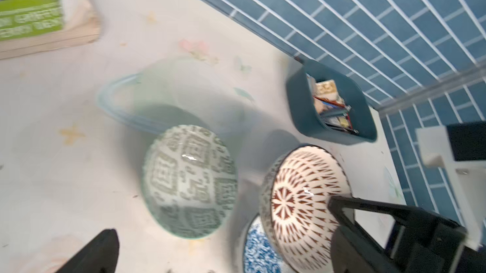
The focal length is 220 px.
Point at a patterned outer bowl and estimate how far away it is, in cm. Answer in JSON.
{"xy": [189, 173], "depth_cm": 27.2}
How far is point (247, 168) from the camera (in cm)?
36.8
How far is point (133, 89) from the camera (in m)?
0.314
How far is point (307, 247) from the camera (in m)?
0.223
